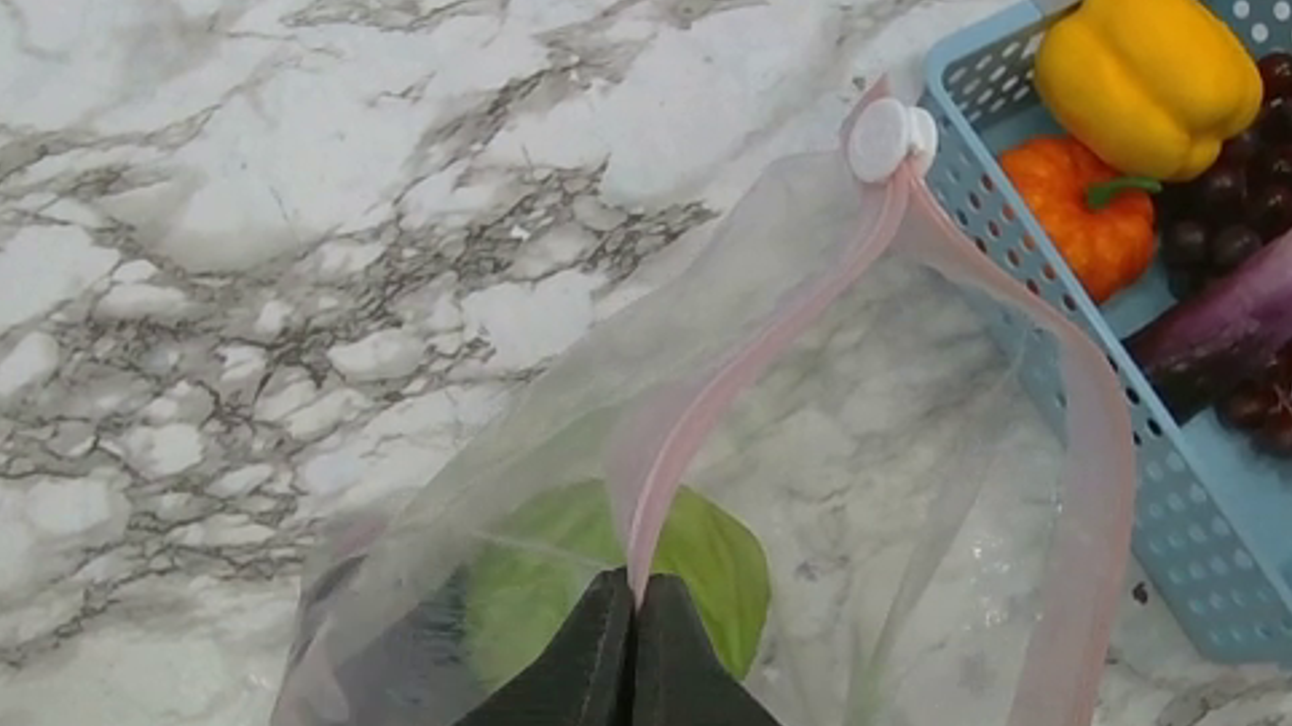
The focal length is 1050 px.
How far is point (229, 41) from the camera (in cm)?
47.9
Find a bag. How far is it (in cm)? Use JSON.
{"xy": [802, 429], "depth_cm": 46.6}
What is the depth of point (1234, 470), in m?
0.484
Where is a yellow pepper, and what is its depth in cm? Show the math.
Location: (1143, 73)
Edges: (1076, 8), (1218, 150)
Size in pixels = √((1218 − 1076)² + (150 − 8)²) = 201 px
Physical size ≈ 8.4 cm
Distance = focal length × physical size / size in pixels = 1050 × 8.4 / 201 = 43.9 cm
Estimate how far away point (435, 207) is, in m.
0.471
